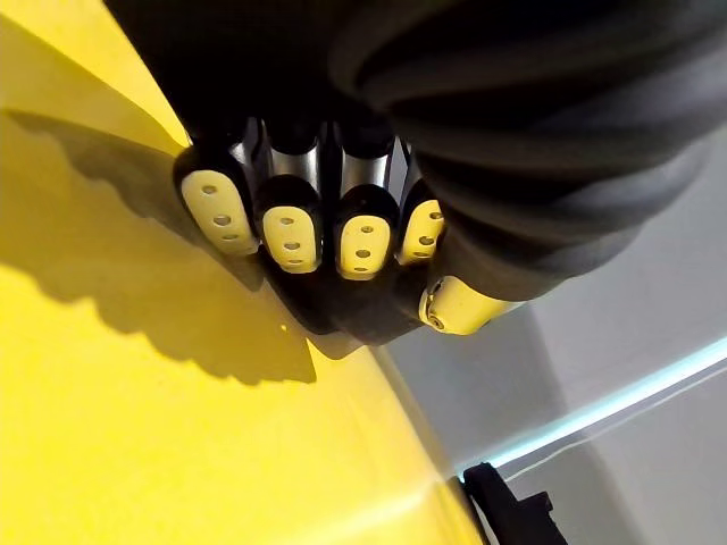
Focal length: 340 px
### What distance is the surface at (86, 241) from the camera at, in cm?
approx. 7.3 cm

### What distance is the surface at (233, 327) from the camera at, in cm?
approx. 10.0 cm

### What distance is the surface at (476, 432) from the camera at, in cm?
approx. 77.2 cm

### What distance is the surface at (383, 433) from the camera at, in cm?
approx. 17.7 cm

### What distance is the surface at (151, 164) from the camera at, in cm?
approx. 11.1 cm

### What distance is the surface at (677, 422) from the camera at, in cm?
approx. 76.5 cm

